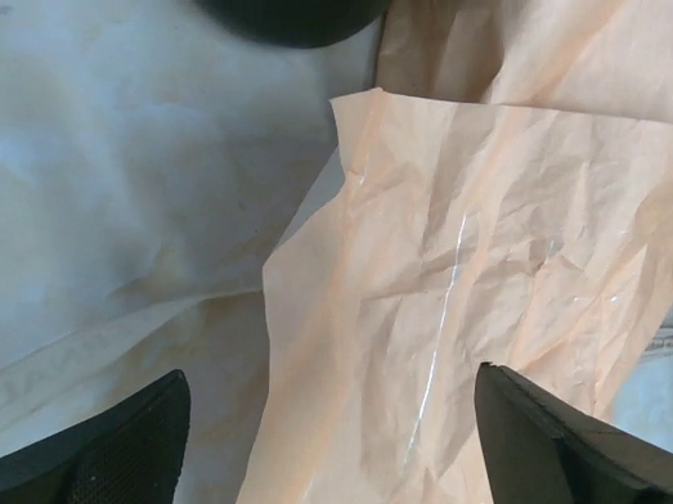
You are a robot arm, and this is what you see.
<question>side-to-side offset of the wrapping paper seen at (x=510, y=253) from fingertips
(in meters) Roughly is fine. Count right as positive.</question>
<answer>+0.06</answer>
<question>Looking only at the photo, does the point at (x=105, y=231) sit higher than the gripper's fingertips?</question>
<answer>yes</answer>
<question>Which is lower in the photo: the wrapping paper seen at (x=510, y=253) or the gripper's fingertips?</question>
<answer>the gripper's fingertips</answer>
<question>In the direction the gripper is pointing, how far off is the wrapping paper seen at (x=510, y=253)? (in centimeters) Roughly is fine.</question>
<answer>5</answer>
